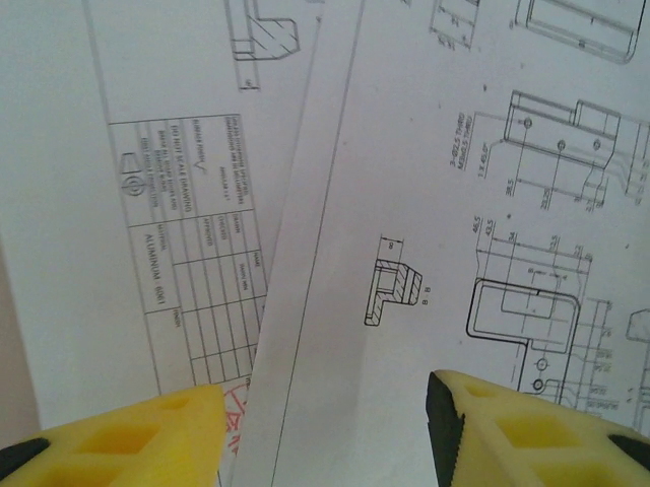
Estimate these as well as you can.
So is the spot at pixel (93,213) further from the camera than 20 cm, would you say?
No.
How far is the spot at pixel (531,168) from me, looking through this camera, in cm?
About 13.6 cm.
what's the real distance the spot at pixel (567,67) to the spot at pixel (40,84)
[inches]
About 6.4 in.
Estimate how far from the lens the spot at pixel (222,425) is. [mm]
Somewhere near 92 mm.
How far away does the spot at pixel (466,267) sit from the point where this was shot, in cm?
Roughly 13.2 cm.
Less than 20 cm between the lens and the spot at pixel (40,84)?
Yes.
